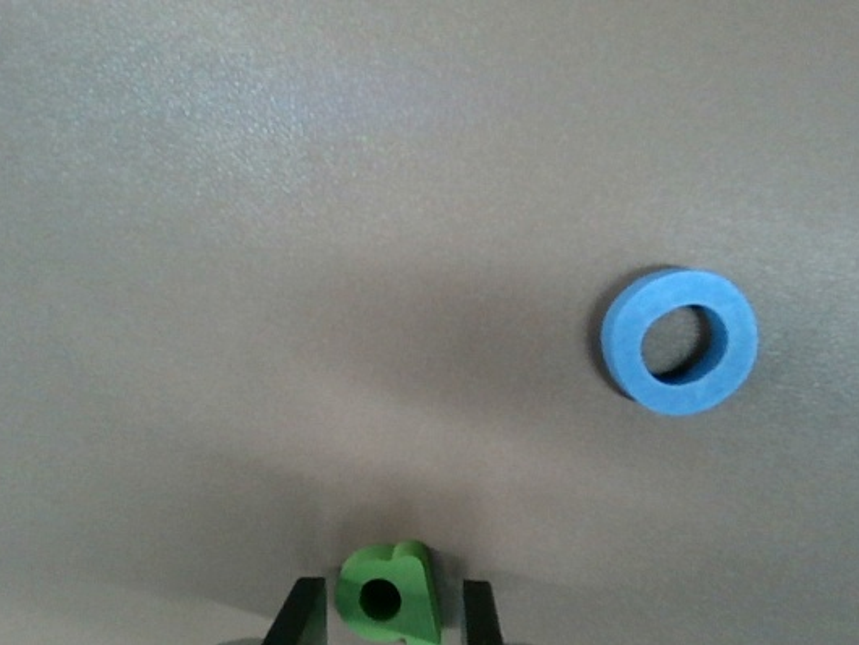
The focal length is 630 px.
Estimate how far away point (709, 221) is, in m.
0.138
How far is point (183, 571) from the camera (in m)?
0.165
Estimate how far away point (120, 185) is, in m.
0.140
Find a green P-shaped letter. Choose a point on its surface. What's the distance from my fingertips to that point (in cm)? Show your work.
Where the fingertips would meet: at (391, 633), depth ≈ 16.4 cm
Green P-shaped letter: at (384, 590), depth ≈ 16.3 cm
Ahead = object depth - fingertip depth = 16.3 - 16.4 = -0.1 cm
Right of the fingertips ≈ -0.2 cm
Down from the fingertips ≈ -1.2 cm
Straight-line distance = sqrt(ahead^2 + right^2 + down^2) = sqrt((-0.1)^2 + (-0.2)^2 + (-1.2)^2) = 1.2 cm
